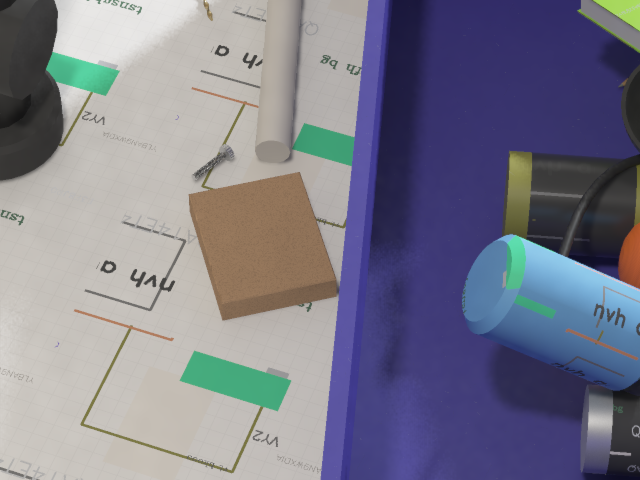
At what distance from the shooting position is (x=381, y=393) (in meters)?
1.554

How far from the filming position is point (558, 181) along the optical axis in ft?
5.180

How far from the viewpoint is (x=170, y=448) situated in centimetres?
152.9

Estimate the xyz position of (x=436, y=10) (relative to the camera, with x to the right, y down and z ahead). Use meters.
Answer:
(0.087, -0.171, 1.765)

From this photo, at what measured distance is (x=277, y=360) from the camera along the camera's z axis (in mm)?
1573

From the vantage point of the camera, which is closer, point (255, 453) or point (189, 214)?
point (255, 453)

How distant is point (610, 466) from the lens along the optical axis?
1486mm

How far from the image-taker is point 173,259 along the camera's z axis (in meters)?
1.623

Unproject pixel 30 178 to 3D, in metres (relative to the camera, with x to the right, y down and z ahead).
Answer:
(-0.204, -0.043, 1.666)

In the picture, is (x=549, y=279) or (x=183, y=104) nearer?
(x=549, y=279)

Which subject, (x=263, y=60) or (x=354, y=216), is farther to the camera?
(x=263, y=60)

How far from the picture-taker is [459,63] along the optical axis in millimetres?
1733

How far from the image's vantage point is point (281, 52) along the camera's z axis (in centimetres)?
170.7

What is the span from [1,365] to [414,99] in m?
0.364

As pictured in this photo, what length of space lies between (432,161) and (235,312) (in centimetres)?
19.3

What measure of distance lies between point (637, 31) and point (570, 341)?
265mm

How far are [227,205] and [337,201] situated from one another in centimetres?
8.2
